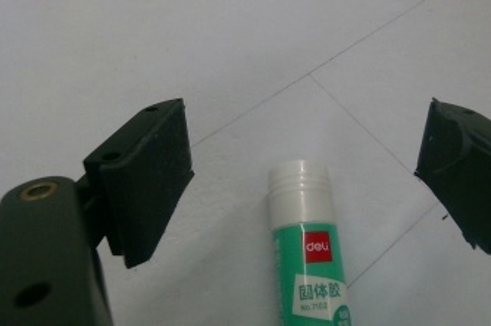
- need width of the white cap at (x=300, y=188)
- The real width of the white cap at (x=300, y=188) is roughly 2.3cm.
- Please estimate how far the glue stick at (x=307, y=257) lies from the white cap at (x=300, y=188).
- From the glue stick at (x=307, y=257) to the white cap at (x=300, y=188) it is 2.5cm.
